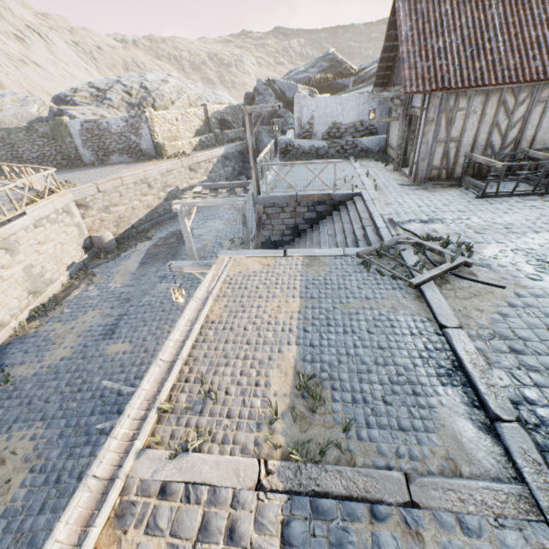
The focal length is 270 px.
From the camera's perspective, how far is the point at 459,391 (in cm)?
338

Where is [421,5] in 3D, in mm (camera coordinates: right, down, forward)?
(4970, -9085, 9273)

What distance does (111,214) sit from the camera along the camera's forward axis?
15789mm

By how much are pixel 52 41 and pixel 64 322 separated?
91468 millimetres

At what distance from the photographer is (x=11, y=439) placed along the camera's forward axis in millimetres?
6715

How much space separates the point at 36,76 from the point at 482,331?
222 feet

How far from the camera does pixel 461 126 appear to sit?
9125mm

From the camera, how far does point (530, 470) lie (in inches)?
101

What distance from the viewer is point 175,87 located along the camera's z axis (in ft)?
95.0

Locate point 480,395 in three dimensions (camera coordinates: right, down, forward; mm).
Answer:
(2416, 1422, 3215)

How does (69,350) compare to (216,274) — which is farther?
(69,350)

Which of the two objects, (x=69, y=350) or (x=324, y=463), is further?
(x=69, y=350)

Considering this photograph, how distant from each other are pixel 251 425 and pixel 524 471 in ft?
8.83

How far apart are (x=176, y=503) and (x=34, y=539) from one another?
504 cm

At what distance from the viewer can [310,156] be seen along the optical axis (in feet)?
51.1

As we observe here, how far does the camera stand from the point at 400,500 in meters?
2.51

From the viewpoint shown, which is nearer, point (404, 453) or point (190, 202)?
point (404, 453)

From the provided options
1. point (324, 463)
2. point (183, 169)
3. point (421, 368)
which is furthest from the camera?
point (183, 169)

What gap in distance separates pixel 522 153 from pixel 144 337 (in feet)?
45.8

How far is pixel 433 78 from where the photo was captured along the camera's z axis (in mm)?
8641

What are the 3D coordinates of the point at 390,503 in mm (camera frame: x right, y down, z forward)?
(1055, 2083, 2492)

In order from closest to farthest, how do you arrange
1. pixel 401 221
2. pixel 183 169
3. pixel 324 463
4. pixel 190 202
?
pixel 324 463 → pixel 401 221 → pixel 190 202 → pixel 183 169

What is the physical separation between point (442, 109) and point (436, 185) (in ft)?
7.86
